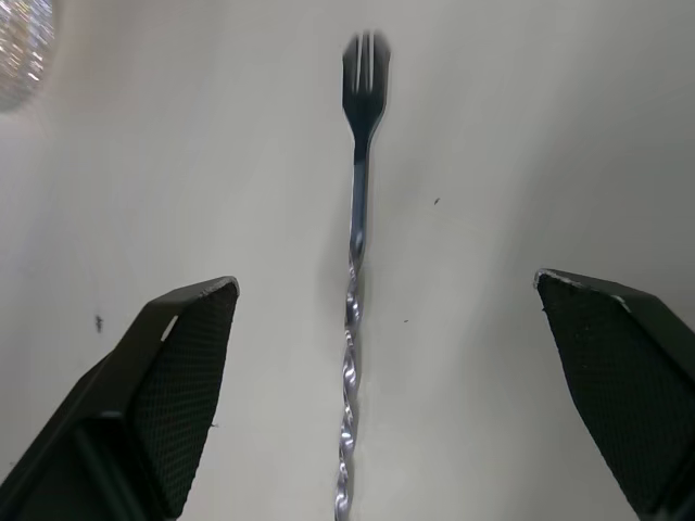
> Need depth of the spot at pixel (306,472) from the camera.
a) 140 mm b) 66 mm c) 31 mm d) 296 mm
a) 140 mm
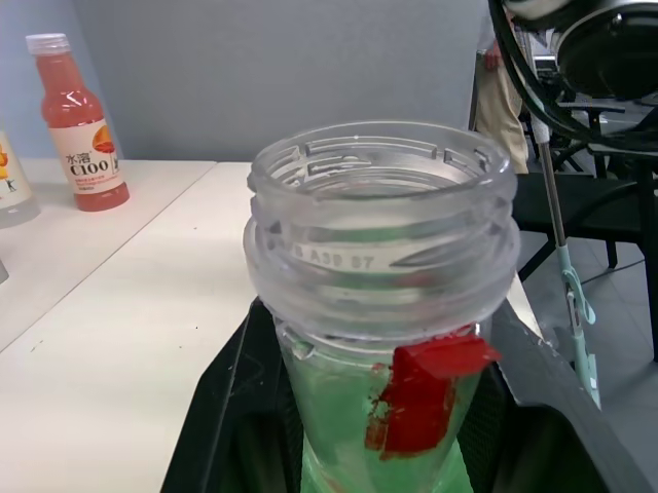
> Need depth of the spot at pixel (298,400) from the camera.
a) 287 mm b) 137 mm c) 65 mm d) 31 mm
c) 65 mm
